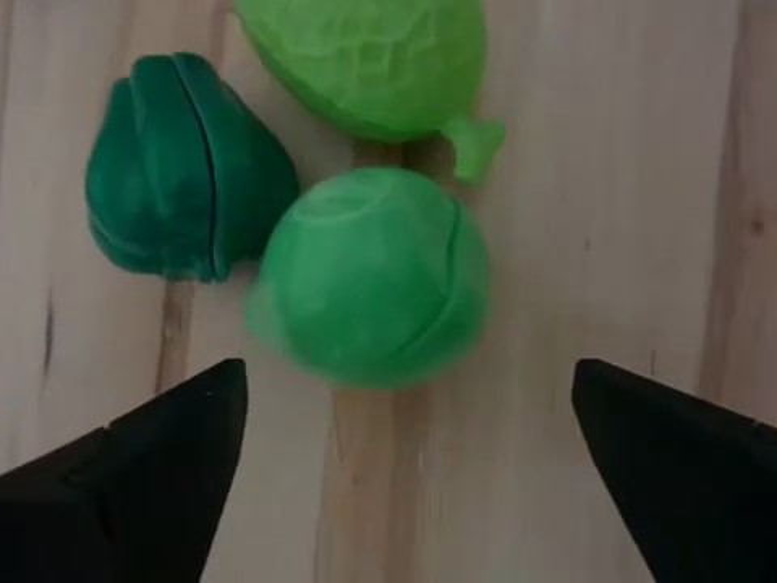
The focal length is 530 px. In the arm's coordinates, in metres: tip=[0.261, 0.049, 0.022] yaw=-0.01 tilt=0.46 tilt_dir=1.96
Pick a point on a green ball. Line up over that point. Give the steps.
Green ball: pixel (368, 298)
Spot straight below the gripper: (414, 388)
Gap right in the picture: about -0.007 m
Gap up in the picture: about 0.018 m
Picture right, in the arm's axes = (cos(yaw), sin(yaw)) = (cos(-0.01), sin(-0.01)) = (1.000, -0.010)
Picture up, in the arm's axes = (-sin(yaw), cos(yaw)) = (0.010, 1.000)
Move = gap right * picture right + gap up * picture up = -0.007 * (1.000, -0.010) + 0.018 * (0.010, 1.000) = (-0.007, 0.018) m
Target = tip + move = (0.261, 0.049) + (-0.007, 0.018) = (0.254, 0.067) m
Length of the move = sqrt((-0.007)^2 + 0.018^2) = 0.019 m
Lined up before the move (within 0.02 m)? 0.019 < 0.02, so yes
